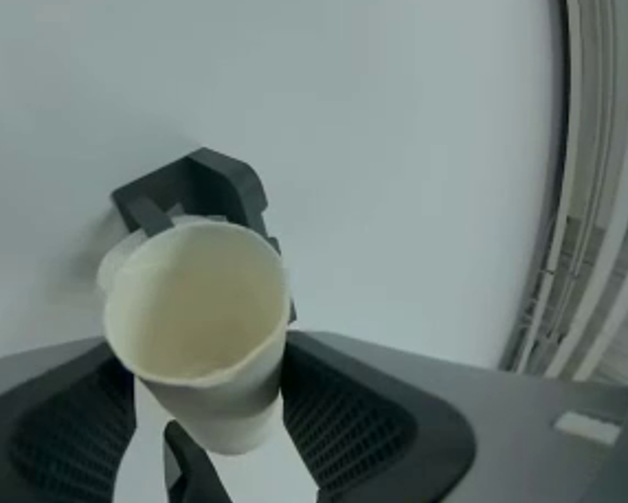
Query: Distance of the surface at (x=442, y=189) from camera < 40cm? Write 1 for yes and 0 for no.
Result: 0
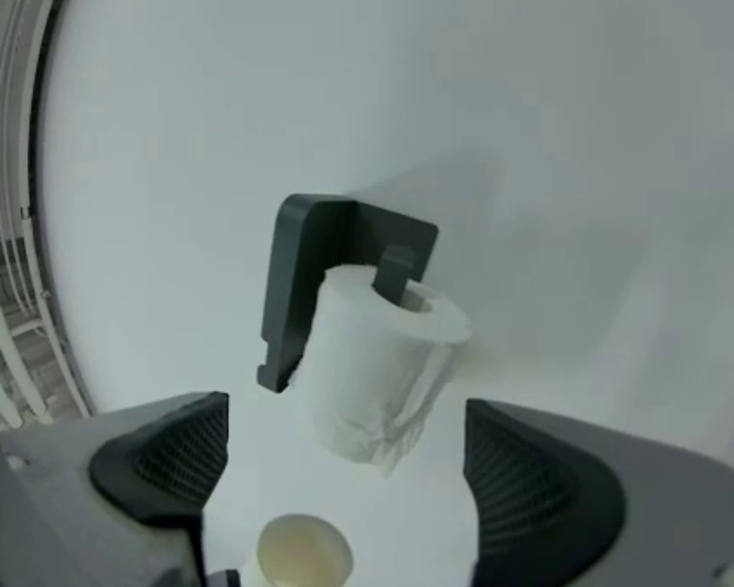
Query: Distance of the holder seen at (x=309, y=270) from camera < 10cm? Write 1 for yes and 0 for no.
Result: 0
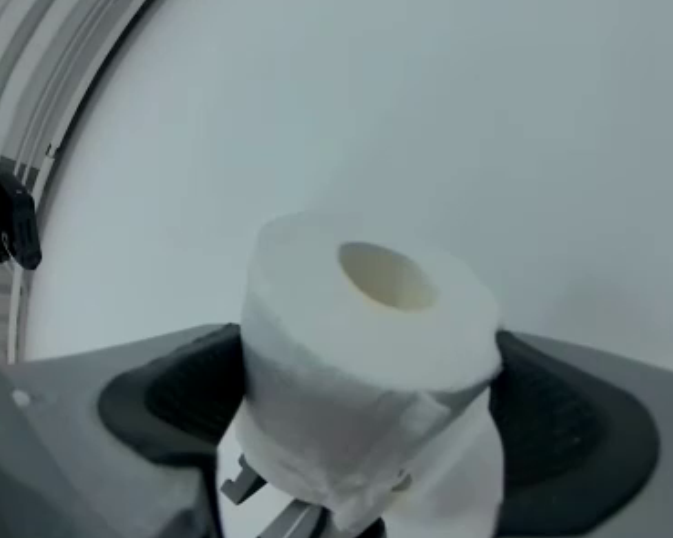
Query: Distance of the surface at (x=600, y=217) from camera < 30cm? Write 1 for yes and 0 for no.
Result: 1
